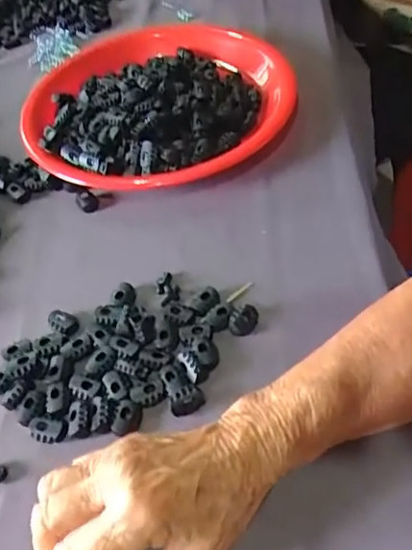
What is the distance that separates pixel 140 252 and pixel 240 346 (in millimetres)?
119

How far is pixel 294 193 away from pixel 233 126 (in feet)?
0.298

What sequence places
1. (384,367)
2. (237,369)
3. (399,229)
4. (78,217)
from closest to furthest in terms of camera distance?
(384,367), (237,369), (78,217), (399,229)

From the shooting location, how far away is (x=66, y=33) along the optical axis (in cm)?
67.1

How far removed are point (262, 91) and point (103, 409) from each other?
347mm

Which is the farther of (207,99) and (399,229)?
(399,229)

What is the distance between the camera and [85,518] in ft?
0.861

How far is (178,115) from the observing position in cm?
48.6

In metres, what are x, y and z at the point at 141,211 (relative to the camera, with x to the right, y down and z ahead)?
(-0.053, -0.052, 0.457)

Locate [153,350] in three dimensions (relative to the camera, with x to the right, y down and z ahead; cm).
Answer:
(-3.6, 5.1, 37.2)

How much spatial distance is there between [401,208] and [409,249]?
8.5 centimetres

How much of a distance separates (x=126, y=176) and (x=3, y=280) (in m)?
0.130

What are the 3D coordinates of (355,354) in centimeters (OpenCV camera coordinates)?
(8.4, 4.5, 31.2)

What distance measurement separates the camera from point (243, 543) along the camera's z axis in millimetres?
295

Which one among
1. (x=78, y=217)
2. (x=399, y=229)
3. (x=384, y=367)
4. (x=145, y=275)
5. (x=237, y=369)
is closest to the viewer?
(x=384, y=367)

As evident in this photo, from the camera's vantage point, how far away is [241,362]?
367mm

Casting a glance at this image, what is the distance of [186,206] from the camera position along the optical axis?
45.4 centimetres

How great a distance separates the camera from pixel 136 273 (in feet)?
1.396

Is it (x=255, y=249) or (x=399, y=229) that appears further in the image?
(x=399, y=229)

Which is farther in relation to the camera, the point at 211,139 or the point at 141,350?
the point at 211,139

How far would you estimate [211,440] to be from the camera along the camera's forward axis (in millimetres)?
286

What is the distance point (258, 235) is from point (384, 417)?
0.597ft

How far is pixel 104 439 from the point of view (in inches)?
13.40
